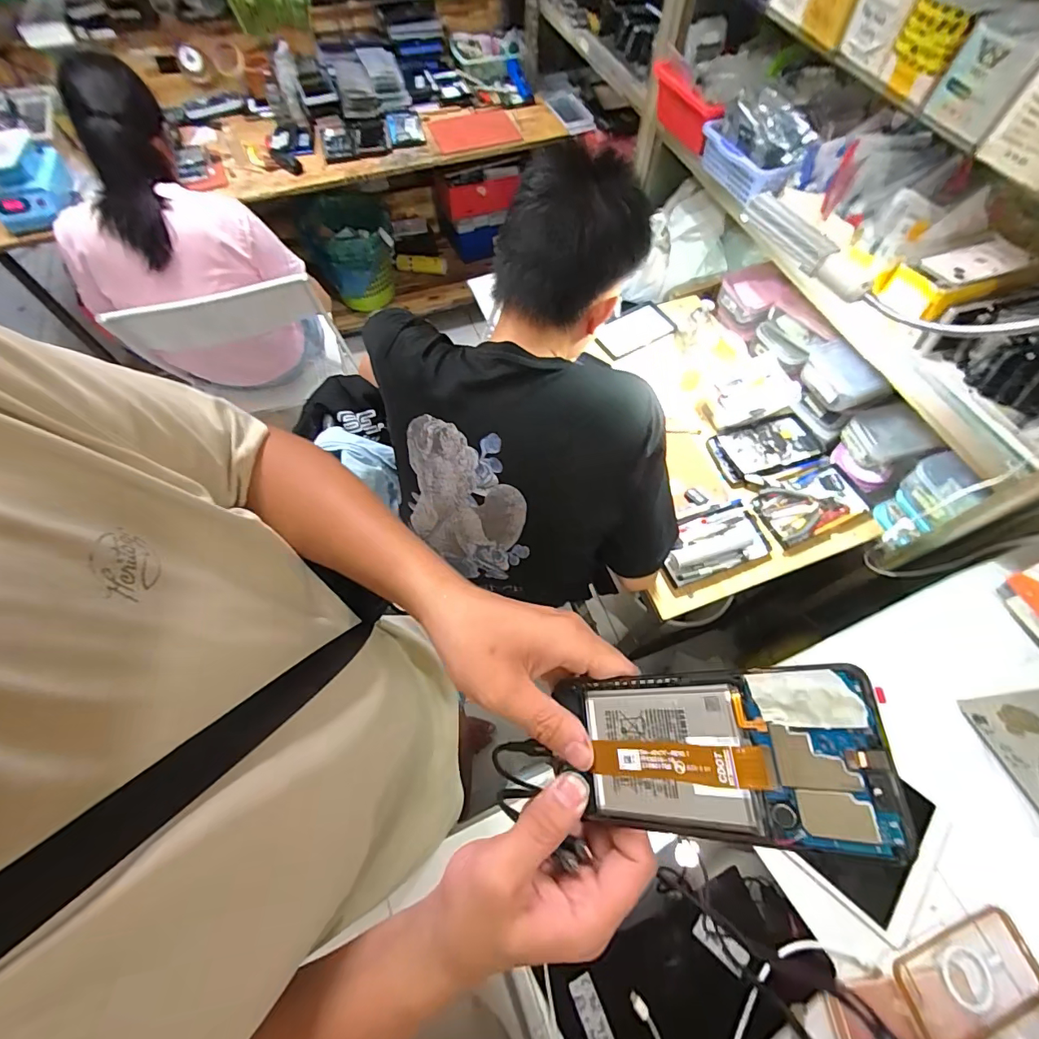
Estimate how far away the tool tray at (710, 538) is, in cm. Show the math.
Edge pixels: (664, 570), (761, 530)
True size parallel to the image plane ~ 18.5 cm
Size in pixels = sqrt((761 - 664)**2 + (570 - 530)**2) = 105 px
Focal length ~ 470 px
Distance = focal length * true size / size in pixels = 470 * 18.5 / 105 = 82.8 cm
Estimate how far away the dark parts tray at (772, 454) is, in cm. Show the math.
Edge pixels: (715, 465), (813, 435)
True size parallel to the image plane ~ 19.5 cm
Size in pixels = sqrt((813 - 715)**2 + (465 - 435)**2) = 102 px
Distance = focal length * true size / size in pixels = 470 * 19.5 / 102 = 89.9 cm
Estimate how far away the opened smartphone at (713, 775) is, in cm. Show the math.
Edge pixels: (584, 775), (900, 777)
True size parallel to the image plane ~ 15.2 cm
Size in pixels = sqrt((900 - 584)**2 + (777 - 775)**2) = 316 px
Distance = focal length * true size / size in pixels = 470 * 15.2 / 316 = 22.6 cm
